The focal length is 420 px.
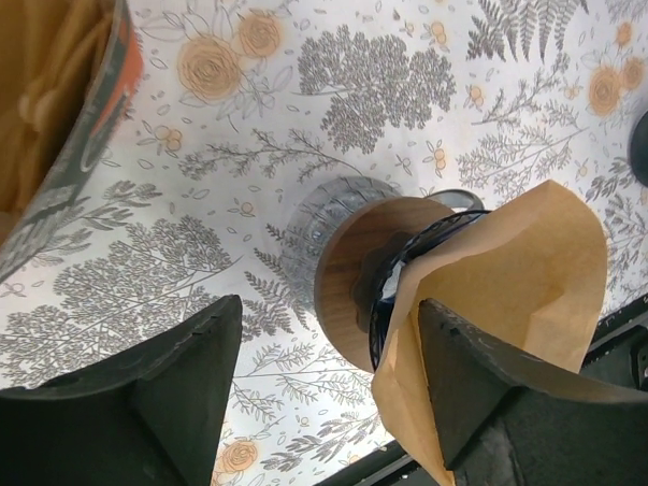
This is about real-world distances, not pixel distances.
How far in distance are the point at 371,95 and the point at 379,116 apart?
0.056ft

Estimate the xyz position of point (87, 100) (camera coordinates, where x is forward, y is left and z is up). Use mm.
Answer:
(147, 82, 50)

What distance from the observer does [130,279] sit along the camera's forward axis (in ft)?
0.912

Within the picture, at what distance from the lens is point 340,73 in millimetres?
305

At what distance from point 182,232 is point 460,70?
0.826 feet

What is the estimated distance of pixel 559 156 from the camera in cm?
39.0

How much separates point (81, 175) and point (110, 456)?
0.623 ft

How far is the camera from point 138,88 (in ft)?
0.861

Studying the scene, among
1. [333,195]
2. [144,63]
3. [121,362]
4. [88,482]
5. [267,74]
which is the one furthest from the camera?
[333,195]

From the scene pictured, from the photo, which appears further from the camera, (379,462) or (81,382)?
(379,462)

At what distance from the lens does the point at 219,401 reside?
12.2 cm

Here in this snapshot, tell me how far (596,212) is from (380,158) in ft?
0.836

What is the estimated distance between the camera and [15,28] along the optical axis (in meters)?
0.224

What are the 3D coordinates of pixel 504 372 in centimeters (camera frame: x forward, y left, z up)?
(7.9, -3.5, -2.5)

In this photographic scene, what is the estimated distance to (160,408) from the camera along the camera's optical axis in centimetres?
8.1

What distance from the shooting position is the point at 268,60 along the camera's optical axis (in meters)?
0.287

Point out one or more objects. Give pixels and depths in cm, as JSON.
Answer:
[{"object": "dripper", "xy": [348, 258], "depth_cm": 21.3}]

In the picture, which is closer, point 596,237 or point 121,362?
point 121,362
